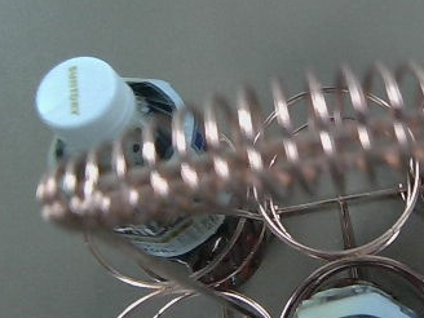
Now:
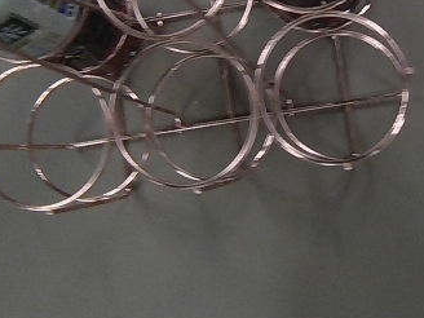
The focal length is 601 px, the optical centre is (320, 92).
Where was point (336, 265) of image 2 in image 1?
out of view
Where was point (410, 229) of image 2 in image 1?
out of view
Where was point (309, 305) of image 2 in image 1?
out of view
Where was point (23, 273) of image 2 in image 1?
out of view
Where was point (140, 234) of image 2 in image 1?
out of view
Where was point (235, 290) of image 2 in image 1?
out of view
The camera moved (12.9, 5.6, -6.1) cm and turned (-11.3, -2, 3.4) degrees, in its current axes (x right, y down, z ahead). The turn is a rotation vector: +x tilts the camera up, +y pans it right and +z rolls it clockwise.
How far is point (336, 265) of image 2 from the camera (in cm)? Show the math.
In image 1: out of view, so can't triangulate
Estimated depth: about 44.1 cm
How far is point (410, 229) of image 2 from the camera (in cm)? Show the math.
In image 1: out of view, so can't triangulate
Estimated depth: about 43.9 cm
